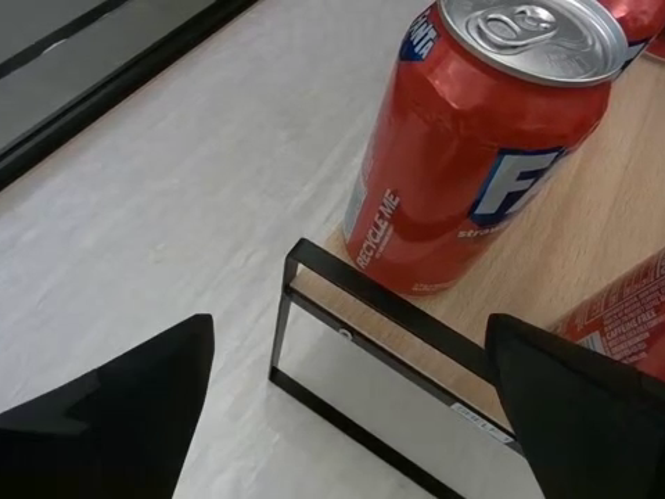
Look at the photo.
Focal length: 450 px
(1) From this camera angle, which side of the red canned beverage at pixel column 662, row 320 should you avoid searching to find the can at pixel column 496, row 99: right or left?
Solution: right
(2) Does the red canned beverage at pixel column 662, row 320 come after or before the image centre in a right-to-left scan?
Solution: before
(3) If the can at pixel column 496, row 99 were pushed farther away from the gripper in the camera view, which side of the gripper would it end up on, right or left?
Solution: right
